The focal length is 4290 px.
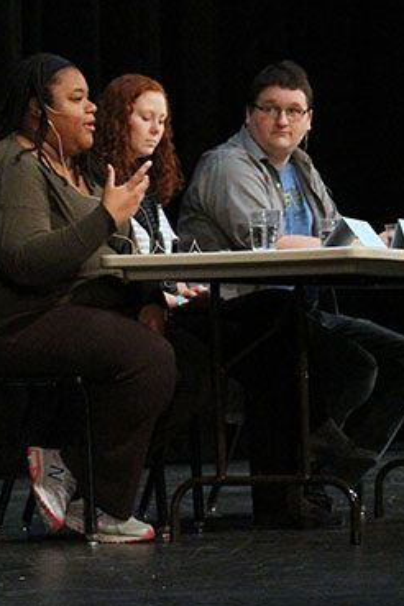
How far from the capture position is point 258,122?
9213 mm

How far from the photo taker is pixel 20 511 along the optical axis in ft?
30.3

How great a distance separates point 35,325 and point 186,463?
4759 mm

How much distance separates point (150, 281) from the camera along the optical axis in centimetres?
833

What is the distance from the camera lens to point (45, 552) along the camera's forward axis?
7.34 m

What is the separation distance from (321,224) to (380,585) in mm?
3322

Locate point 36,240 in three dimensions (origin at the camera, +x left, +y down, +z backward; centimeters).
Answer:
(29, -11, -764)

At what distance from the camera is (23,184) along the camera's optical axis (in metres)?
7.75

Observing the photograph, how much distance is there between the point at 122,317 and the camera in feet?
25.7

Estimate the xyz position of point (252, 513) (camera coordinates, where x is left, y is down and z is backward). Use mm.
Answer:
(-104, 437, -8934)

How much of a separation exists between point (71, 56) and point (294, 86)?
2703 millimetres

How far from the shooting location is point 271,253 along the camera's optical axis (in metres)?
7.39

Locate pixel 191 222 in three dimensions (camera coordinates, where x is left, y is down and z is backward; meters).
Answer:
(0.02, -0.17, -9.15)

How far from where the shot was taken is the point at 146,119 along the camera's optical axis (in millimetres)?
8642

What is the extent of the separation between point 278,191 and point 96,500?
5.26 ft

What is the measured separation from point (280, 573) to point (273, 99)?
110 inches

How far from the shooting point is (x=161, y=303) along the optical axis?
855 centimetres
